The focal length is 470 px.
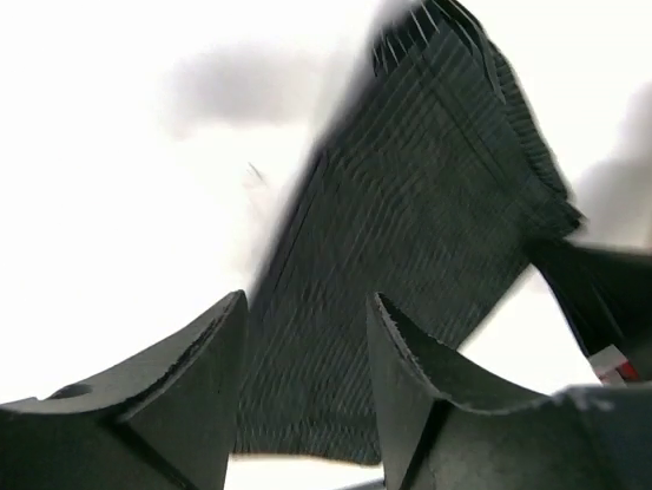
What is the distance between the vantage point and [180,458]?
0.082 meters

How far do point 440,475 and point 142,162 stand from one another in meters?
0.179

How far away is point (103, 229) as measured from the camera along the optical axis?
208 mm

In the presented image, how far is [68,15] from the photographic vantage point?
0.536 feet

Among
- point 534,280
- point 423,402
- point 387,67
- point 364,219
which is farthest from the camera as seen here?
point 534,280

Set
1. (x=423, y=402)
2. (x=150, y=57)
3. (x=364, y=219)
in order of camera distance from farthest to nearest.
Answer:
(x=364, y=219)
(x=150, y=57)
(x=423, y=402)

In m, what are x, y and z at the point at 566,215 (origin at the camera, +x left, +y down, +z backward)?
(-0.155, -0.019, -0.298)

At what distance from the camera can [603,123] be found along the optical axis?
276 mm

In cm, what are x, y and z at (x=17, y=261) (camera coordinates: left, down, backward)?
(13.6, 0.7, -20.2)

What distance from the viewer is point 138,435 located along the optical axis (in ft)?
0.208

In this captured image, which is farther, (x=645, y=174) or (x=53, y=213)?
(x=645, y=174)

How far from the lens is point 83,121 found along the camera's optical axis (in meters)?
0.183

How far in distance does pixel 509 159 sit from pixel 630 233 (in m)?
0.152

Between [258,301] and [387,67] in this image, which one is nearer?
[387,67]

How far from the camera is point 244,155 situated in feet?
0.697

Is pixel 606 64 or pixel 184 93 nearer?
pixel 184 93

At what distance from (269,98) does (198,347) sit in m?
0.136

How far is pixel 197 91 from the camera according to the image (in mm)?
191

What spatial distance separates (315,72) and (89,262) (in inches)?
5.32

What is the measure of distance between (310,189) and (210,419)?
0.148 meters

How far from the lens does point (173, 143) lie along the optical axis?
7.84 inches

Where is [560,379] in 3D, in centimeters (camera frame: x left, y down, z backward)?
(-21.6, 12.4, -42.3)

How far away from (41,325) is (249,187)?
121mm
